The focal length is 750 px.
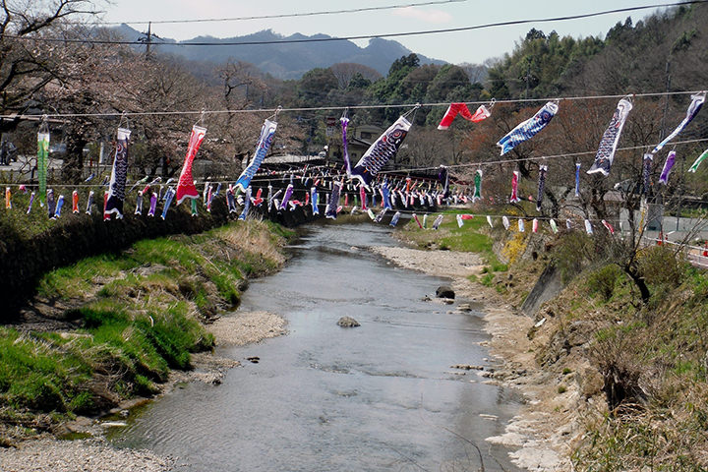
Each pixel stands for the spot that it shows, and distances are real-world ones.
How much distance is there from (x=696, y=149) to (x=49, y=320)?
37.5 m

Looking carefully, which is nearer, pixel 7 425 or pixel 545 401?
pixel 7 425

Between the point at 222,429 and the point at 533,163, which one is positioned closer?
the point at 222,429

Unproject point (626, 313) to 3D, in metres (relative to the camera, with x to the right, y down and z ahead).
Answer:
(7.06, 2.00, 19.42)

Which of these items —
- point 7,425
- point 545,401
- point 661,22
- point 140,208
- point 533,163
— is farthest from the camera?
point 661,22

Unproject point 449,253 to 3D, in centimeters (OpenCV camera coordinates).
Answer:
(622, 112, 4869)

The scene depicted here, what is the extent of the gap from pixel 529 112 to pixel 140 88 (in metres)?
26.4

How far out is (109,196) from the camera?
1722cm

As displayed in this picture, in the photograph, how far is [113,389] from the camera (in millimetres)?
15953

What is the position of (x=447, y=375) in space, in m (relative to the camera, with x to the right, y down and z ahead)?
(2.52, 3.74, 20.17)

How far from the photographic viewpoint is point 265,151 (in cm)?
1686

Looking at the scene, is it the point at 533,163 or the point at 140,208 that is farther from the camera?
the point at 533,163

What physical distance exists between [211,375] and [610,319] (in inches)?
410

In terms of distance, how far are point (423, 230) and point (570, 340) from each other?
38043 mm

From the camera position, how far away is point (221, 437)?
14.4 metres

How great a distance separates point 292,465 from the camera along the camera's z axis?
13.2 metres

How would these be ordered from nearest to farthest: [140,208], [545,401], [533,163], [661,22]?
[545,401] < [140,208] < [533,163] < [661,22]

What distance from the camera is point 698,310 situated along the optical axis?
1582cm

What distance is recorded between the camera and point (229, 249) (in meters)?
35.0

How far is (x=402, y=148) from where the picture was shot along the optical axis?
262 ft

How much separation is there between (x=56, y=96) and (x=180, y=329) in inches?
379

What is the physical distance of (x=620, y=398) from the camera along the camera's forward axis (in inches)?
530

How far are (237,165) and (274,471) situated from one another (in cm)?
3507
